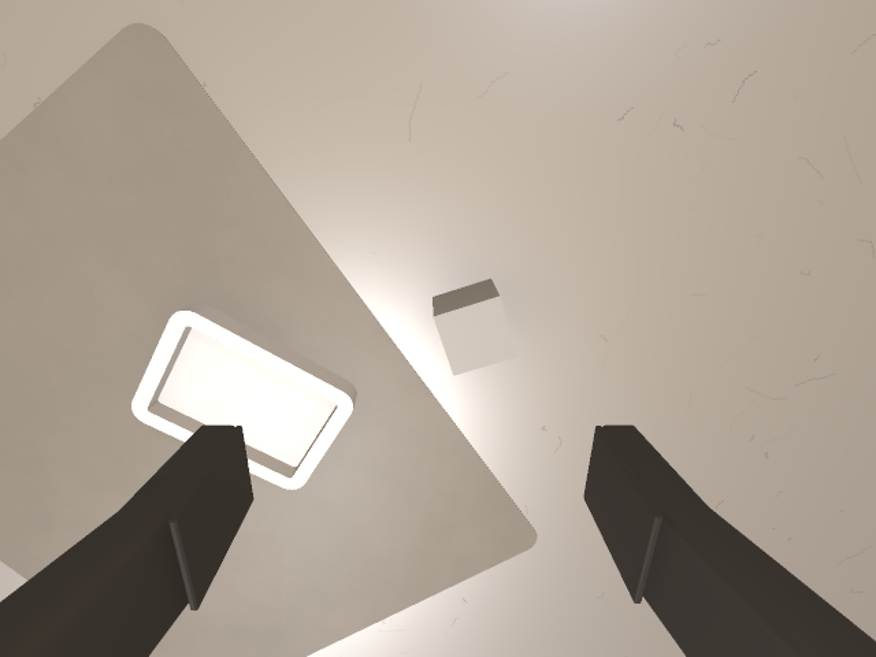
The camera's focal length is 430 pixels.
Question: gripper to the cube @ [472, 327] move?? left right up down fwd back
Answer: Right 21 mm, then up 11 mm, then forward 73 mm

Question: gripper to the spot at pixel [800, 533] move?? left right up down fwd back
Answer: Right 226 mm, then down 133 mm, then forward 100 mm

Question: gripper to the spot at pixel [255, 590] move?? left right up down fwd back
Answer: Left 107 mm, then down 175 mm, then forward 105 mm

